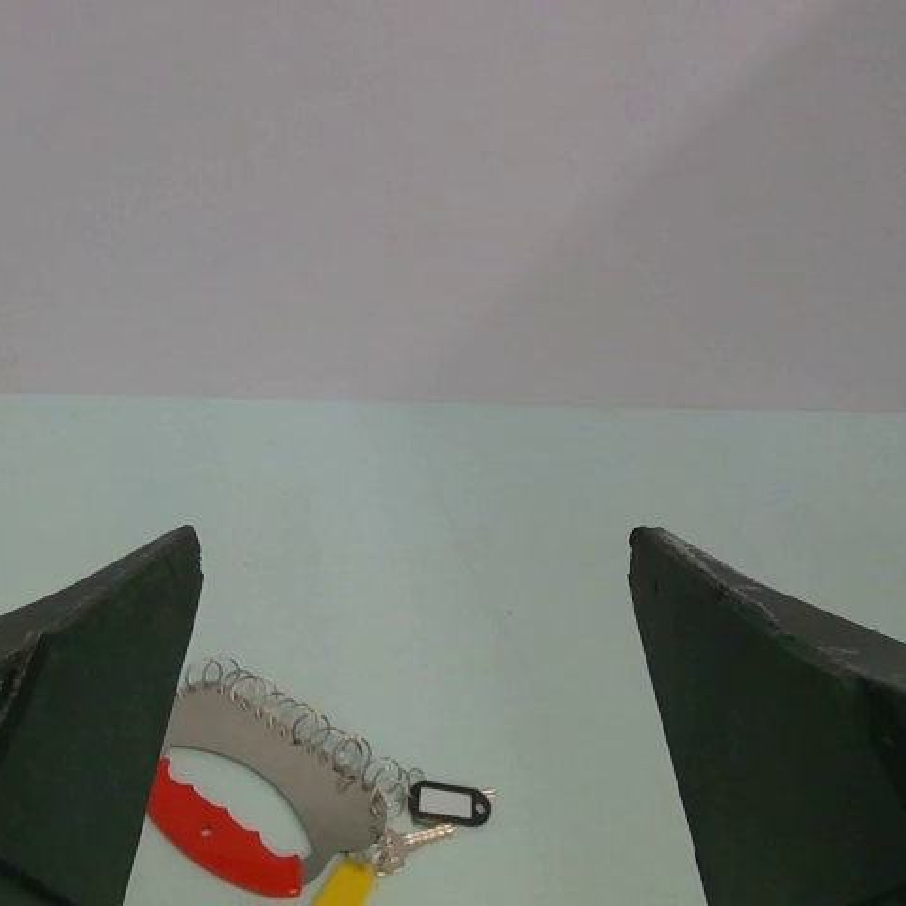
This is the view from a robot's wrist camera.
(1) Does a leftward nudge carry the silver coil located at [297, 721] toward the centre or away from the centre of the image?
Solution: Away from the centre
(2) In which direction, right or left, would the silver coil located at [297, 721] travel across the frame if it were brought toward the middle?
Solution: Right
